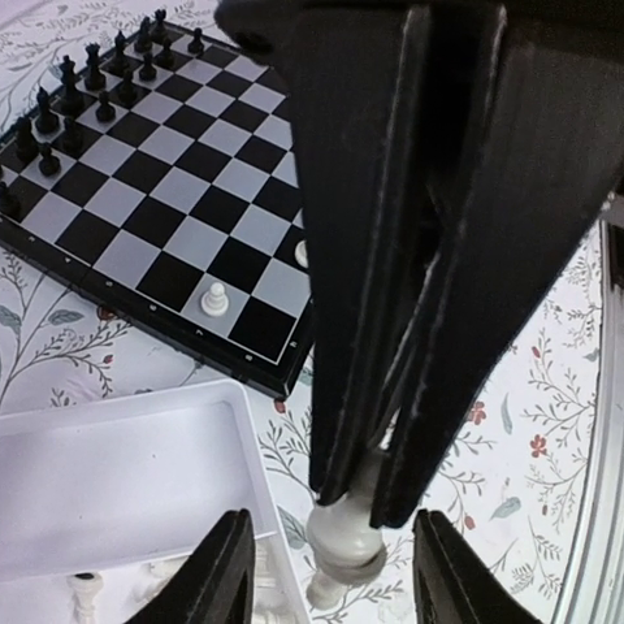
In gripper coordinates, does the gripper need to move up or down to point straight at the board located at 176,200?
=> up
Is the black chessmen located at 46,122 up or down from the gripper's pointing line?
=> up
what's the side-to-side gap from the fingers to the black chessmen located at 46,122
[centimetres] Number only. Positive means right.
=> -21.5
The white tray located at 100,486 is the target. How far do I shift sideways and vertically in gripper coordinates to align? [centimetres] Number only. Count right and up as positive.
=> [-12.6, -8.9]
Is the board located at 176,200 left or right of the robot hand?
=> left
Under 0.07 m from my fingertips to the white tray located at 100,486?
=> No.
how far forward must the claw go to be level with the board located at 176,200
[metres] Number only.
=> 0.218
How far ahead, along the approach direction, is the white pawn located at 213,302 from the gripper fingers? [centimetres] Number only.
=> 15.8
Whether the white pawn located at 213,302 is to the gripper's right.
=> No.
